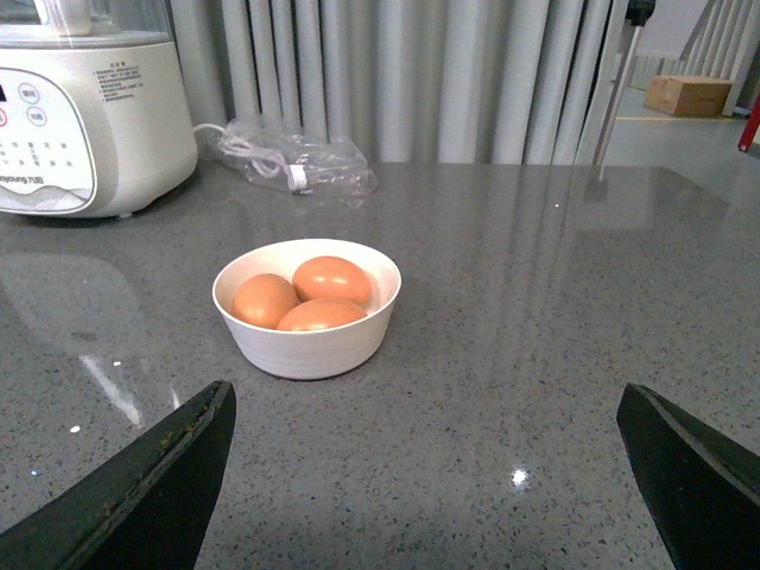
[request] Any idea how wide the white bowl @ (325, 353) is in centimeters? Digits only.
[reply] 10.7
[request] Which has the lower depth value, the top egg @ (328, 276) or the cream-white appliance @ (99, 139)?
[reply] top egg
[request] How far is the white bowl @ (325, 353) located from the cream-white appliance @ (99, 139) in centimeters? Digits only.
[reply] 33.8
